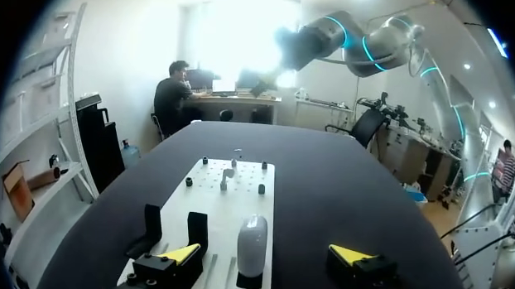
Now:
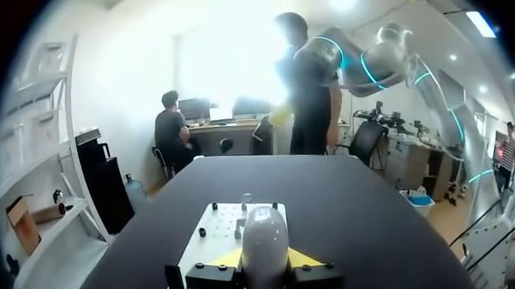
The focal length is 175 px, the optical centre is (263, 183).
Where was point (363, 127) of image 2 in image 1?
[365, 114]
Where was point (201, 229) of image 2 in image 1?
[188, 179]
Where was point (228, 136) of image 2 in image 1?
[228, 107]
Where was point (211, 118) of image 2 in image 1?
[213, 89]
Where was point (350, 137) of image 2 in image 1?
[352, 123]
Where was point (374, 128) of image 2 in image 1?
[376, 117]
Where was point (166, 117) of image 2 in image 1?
[168, 85]
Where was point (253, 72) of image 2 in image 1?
[261, 48]
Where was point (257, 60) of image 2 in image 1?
[266, 36]
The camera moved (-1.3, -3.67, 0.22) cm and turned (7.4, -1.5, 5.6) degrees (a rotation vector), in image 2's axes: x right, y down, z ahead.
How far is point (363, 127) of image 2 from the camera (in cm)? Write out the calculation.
In image 1: (365, 114)
Lens distortion: too large to triangulate
Depth ≈ 156.5 cm
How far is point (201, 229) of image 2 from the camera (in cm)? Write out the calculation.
In image 1: (188, 179)
Lens distortion: too large to triangulate
Depth ≈ 26.9 cm
